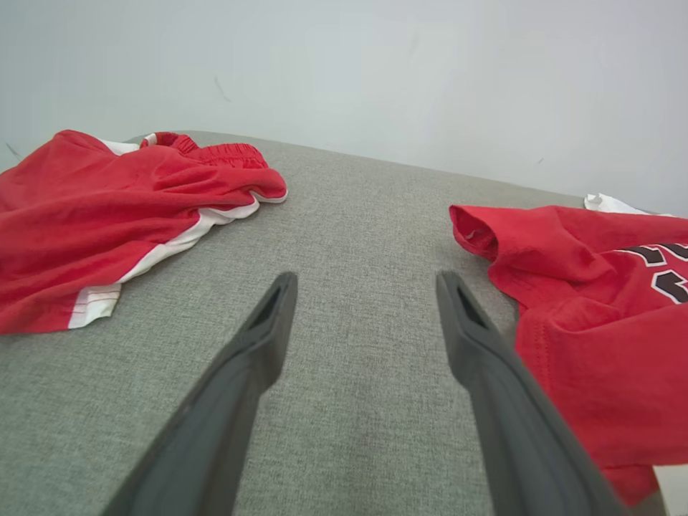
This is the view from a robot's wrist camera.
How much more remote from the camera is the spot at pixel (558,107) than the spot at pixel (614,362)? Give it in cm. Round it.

The offset in depth of the spot at pixel (558,107) relative to the spot at pixel (614,362) is 39 centimeters.

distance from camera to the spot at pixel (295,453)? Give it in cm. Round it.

The depth at the spot at pixel (295,453) is 16 centimeters.

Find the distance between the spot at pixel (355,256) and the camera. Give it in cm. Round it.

Relative to the camera, the spot at pixel (355,256) sits at a depth of 26 centimeters.

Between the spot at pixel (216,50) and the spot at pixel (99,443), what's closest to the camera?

Between the spot at pixel (216,50) and the spot at pixel (99,443), the one more in the foreground is the spot at pixel (99,443).

